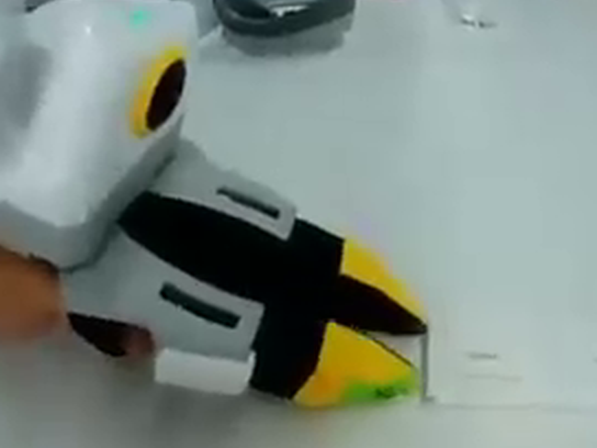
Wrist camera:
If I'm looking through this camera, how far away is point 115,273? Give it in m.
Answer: Approximately 0.143 meters
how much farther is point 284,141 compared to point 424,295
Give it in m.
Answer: Approximately 0.134 meters
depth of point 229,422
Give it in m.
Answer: Approximately 0.168 meters
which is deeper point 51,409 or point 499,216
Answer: Point 499,216
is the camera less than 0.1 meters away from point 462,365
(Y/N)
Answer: N
